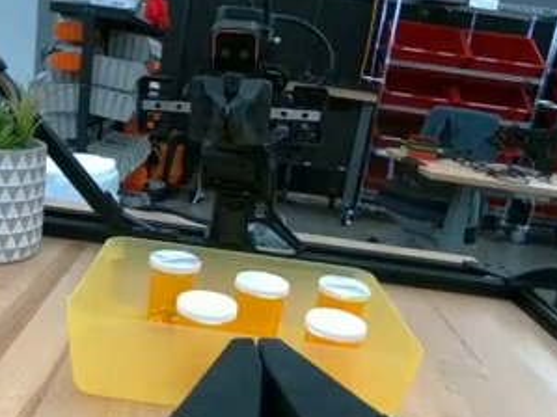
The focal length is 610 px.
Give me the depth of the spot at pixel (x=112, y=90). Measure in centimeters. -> 274.7 centimeters
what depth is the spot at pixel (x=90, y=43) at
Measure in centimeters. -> 266.0 centimeters
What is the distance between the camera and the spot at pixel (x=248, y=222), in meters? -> 0.748 meters
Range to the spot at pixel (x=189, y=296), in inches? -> 17.5 inches
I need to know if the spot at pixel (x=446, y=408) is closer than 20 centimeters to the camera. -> No
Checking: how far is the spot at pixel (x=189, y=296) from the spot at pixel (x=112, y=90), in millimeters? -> 2484 millimeters
